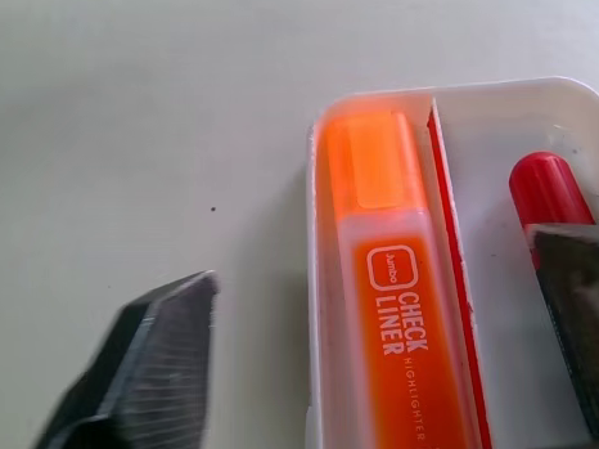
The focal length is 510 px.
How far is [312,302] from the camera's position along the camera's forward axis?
130 millimetres

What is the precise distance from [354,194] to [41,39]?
0.484 ft

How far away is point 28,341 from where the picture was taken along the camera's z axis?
138 mm

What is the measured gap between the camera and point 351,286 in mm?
123

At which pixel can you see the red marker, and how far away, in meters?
[548, 192], 0.130 meters

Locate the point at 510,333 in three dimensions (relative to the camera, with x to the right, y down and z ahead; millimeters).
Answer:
(53, 28, 123)

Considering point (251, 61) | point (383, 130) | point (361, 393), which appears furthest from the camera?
point (251, 61)

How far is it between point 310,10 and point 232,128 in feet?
0.207

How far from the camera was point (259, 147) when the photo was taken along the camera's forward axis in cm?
16.6

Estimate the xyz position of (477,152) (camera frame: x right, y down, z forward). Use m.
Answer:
(0.055, -0.022, 0.154)

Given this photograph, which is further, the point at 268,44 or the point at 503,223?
the point at 268,44

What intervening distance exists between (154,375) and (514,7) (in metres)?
0.191

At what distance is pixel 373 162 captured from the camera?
5.50 inches

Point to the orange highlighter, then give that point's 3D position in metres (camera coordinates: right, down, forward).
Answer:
(391, 299), at (0.022, 0.018, 0.120)

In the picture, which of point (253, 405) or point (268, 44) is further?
point (268, 44)

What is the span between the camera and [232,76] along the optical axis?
0.183 m

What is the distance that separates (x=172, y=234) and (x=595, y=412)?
116 mm

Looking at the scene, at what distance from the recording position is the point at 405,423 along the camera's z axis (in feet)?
0.351

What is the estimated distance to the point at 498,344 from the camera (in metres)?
0.123
